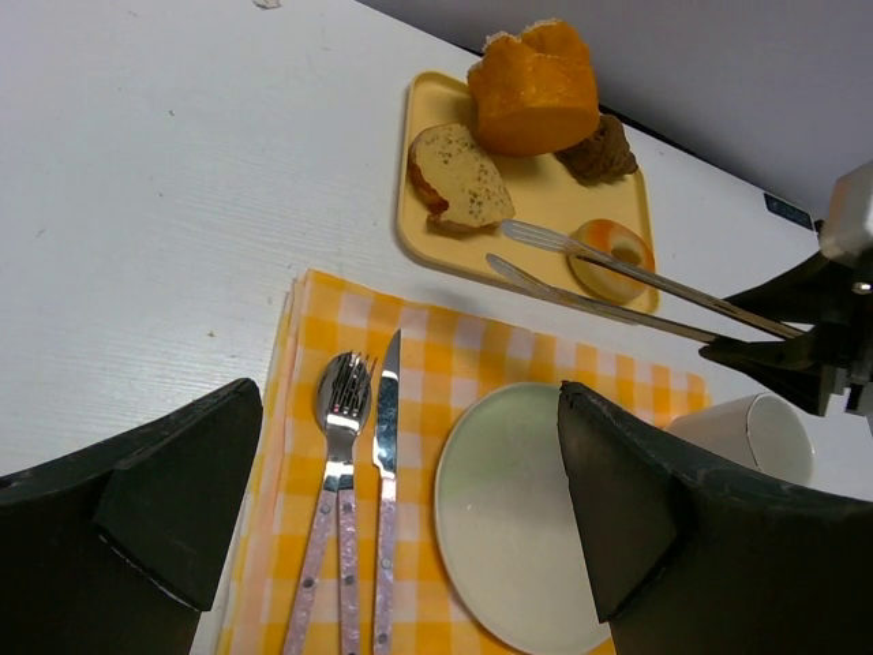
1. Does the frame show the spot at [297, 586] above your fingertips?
no
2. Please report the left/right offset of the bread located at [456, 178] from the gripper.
right: 0.030 m
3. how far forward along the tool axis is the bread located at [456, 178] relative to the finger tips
0.339 m
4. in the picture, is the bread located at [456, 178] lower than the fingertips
no
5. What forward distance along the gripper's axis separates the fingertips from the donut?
0.334 m
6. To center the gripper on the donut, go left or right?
right
